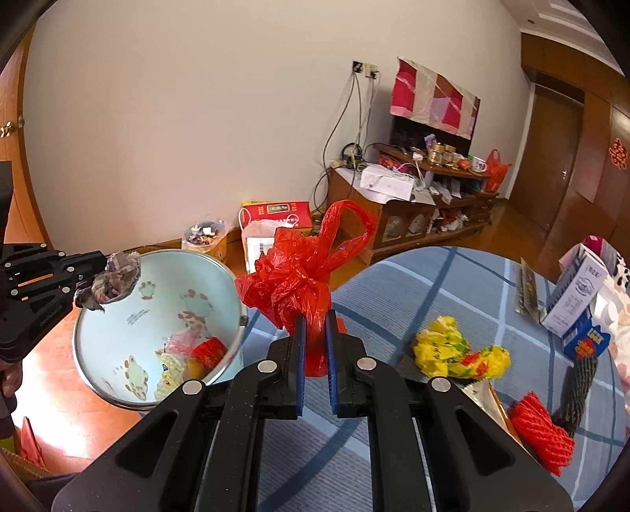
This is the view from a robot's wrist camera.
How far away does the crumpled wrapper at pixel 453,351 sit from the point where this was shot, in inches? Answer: roughly 6.6 inches
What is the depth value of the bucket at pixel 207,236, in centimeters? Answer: roughly 108.4 centimeters
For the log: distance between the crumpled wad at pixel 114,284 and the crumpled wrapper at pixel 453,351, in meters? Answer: roughly 0.307 meters
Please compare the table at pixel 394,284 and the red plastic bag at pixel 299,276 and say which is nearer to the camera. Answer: the red plastic bag
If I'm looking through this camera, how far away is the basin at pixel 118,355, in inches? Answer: roughly 9.7 inches
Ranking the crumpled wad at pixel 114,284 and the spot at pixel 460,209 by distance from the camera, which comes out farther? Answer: the spot at pixel 460,209
